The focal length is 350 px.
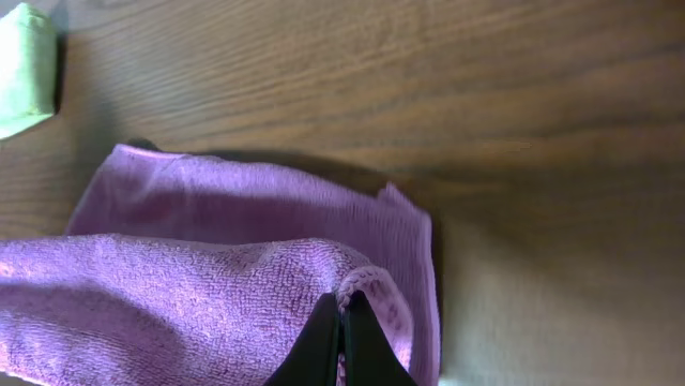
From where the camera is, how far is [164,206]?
9.65 inches

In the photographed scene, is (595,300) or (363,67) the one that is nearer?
(595,300)

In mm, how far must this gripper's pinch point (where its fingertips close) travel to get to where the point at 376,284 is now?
16

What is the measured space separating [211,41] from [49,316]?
0.203 meters

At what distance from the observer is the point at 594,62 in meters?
0.147

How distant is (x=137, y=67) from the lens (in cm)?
29.7

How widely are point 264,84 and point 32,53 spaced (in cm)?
28.1

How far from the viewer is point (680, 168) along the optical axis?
0.130m

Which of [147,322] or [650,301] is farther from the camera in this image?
[147,322]

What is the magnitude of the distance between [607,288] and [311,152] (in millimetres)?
152

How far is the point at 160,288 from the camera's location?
0.159 metres

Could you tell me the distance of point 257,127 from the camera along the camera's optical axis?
0.225 meters

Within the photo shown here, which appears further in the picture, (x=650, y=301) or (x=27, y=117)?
(x=27, y=117)

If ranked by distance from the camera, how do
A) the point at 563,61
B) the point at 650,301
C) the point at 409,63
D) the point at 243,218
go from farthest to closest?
the point at 243,218, the point at 409,63, the point at 563,61, the point at 650,301

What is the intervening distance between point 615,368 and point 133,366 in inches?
7.69

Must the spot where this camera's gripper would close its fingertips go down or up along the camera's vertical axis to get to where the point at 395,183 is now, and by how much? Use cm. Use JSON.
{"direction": "up", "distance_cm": 3.9}

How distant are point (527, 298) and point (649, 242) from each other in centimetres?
4.8

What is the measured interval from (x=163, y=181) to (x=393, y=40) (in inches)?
7.19

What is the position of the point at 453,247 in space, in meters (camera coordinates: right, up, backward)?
(0.053, -0.026, -0.161)

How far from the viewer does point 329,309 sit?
3.19 inches

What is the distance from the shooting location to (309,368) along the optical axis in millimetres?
57

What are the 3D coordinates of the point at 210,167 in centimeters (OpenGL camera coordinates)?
(-8.6, 1.6, -23.1)

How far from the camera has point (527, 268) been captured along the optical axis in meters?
0.147

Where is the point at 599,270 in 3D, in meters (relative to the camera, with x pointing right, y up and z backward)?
(0.103, -0.031, -0.136)

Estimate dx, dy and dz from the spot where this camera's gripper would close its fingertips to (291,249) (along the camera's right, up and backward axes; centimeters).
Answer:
(-1.8, 1.3, -3.9)

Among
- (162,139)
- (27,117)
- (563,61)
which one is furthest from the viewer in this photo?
(27,117)

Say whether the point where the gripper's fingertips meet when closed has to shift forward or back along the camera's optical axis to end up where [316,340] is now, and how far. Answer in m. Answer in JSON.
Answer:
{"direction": "back", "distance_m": 0.029}
